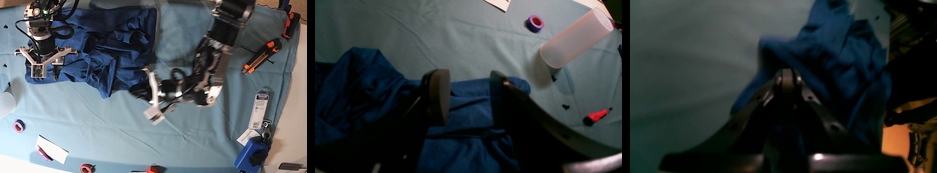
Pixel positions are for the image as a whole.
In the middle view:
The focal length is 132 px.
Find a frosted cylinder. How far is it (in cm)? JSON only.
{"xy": [575, 39], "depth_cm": 28.8}
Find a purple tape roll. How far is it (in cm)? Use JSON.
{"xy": [535, 23], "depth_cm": 39.4}
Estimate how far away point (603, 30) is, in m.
0.251
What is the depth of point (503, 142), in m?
0.227
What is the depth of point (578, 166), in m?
0.042
